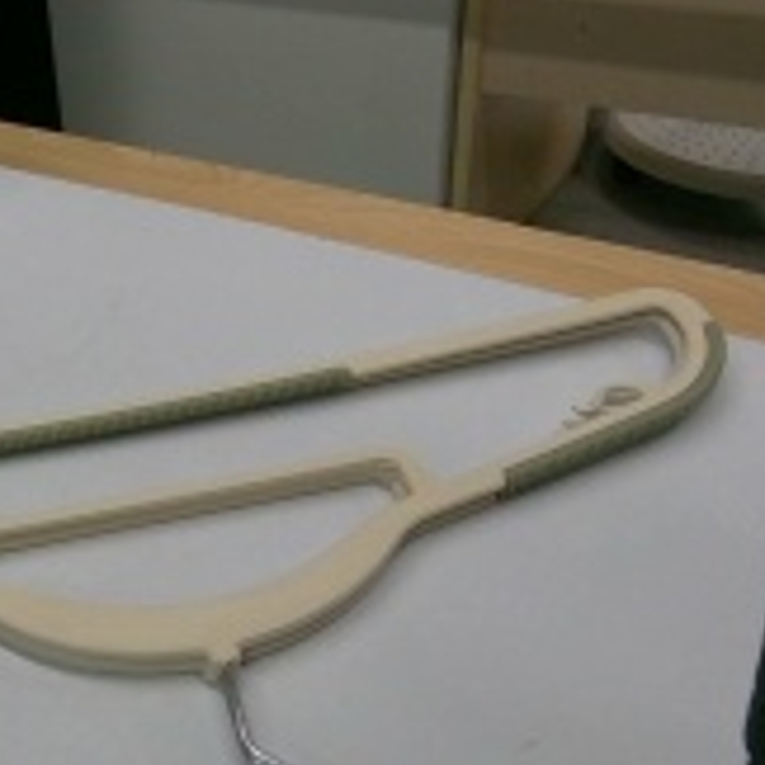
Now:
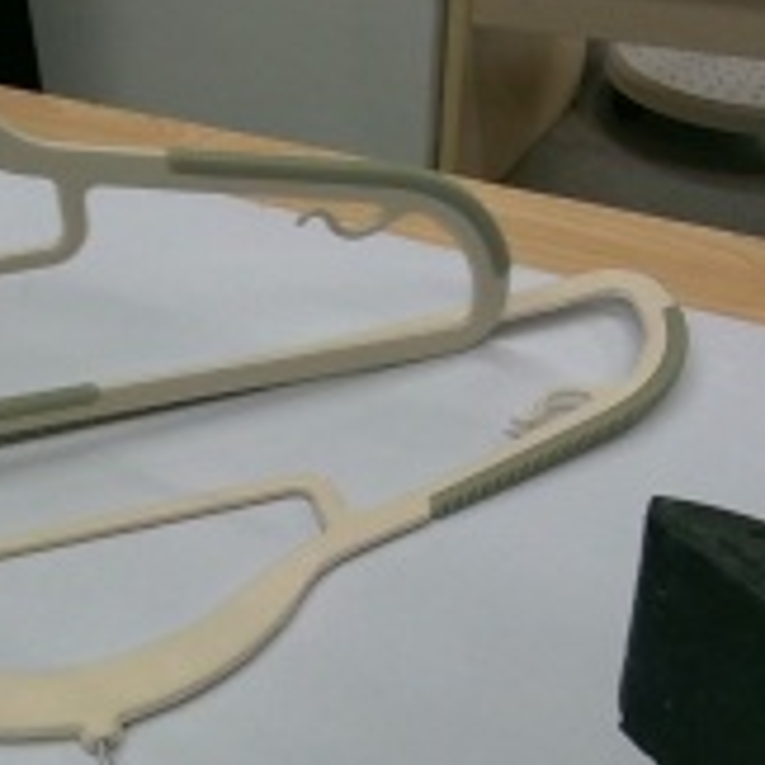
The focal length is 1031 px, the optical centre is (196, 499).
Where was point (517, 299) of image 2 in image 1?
[566, 312]
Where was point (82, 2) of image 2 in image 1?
[108, 65]
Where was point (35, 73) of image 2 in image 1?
[60, 130]
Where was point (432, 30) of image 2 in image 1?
[443, 96]
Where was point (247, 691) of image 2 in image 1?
[348, 635]
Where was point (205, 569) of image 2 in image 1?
[301, 538]
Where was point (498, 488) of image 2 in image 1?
[553, 474]
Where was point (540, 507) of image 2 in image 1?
[591, 490]
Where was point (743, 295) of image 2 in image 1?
[758, 322]
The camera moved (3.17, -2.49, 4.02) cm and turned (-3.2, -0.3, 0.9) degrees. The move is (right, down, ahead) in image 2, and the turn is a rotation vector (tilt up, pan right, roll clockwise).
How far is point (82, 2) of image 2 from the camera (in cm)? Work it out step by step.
Same point in image 1: (108, 65)
Lens distortion: small
Corrected for the turn = (108, 65) rotated by (3.2, 0.3, -0.9) degrees = (104, -3)
Disparity in x = 104 - 82 = 22 px
Pixels from centre = 104 - 196 = -92 px
Depth = (focal length * move right - pixels from centre * move ahead) / disparity = (1031 * 3.17 - (-92) * 4.02) / 22 = (3268.27 - (-369.84)) / 22 = 3638.11 / 22 = 165.4 cm
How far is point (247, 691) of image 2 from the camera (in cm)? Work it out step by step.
Same point in image 1: (348, 635)
Lens distortion: small
Corrected for the turn = (348, 635) rotated by (3.2, 0.3, -0.9) degrees = (354, 574)
Disparity in y = 574 - 691 = -117 px
Pixels from centre = 574 - 499 = 75 px
Depth = (focal length * move down - pixels from centre * move ahead) / disparity = (1031 * (-2.49) - 75 * 4.02) / (-117) = (-2567.19 - 301.5) / (-117) = -2868.69 / (-117) = 24.5 cm
